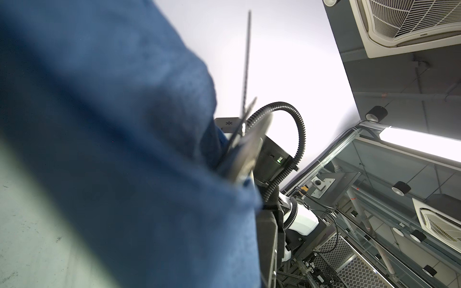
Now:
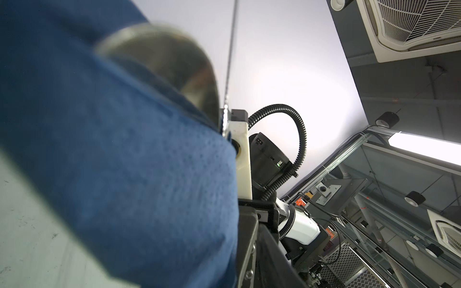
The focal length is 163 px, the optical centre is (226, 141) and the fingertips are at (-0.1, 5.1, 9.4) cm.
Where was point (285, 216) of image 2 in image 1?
[288, 208]
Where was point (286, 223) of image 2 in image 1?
[289, 215]
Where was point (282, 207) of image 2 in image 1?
[284, 200]
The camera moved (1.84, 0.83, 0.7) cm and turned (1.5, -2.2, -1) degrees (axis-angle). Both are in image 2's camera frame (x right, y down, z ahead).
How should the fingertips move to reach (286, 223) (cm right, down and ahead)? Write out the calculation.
In image 1: (289, 215)
Lens distortion: small, but non-square pixels can throw off triangulation
Depth by eye ≈ 28.2 cm
Right of the camera ≈ 10.5 cm
Down from the camera ≈ 13.2 cm
From the fingertips = (right, down, depth) - fingertips = (10.5, 13.2, 28.2) - (-0.1, 5.1, 9.4) = (10.6, 8.1, 18.8) cm
Between the fingers? no
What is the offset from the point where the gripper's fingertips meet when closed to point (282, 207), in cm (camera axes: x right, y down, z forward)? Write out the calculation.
In image 1: (284, 200)
Lens distortion: small
Corrected for the turn = (284, 200) rotated by (-1.5, 2.2, 1) degrees = (291, 207)
Shift in x = 291 - 282 = 9 px, too small to triangulate
Depth by eye ≈ 28.8 cm
Right of the camera ≈ 9.9 cm
Down from the camera ≈ 11.0 cm
From the fingertips = (right, down, depth) - fingertips = (9.9, 11.0, 28.8) - (-0.1, 5.1, 9.4) = (10.0, 5.9, 19.4) cm
Between the fingers? no
